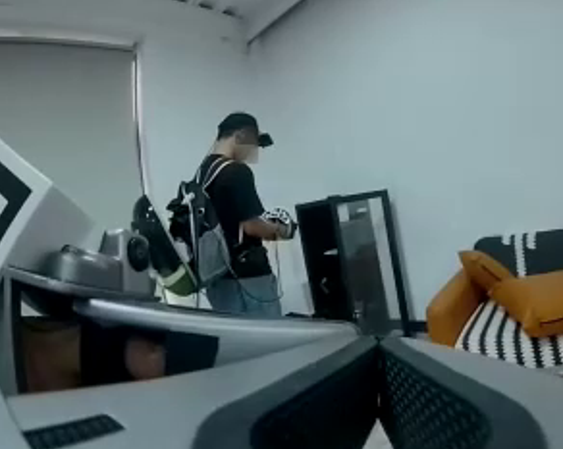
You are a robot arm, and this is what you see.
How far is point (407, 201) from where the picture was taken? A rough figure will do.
Roughly 172 centimetres.
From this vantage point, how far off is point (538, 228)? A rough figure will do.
Roughly 111 centimetres.
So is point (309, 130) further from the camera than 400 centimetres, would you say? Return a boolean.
False
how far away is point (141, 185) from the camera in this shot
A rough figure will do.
Roughly 236 centimetres.
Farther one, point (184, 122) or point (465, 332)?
Point (184, 122).
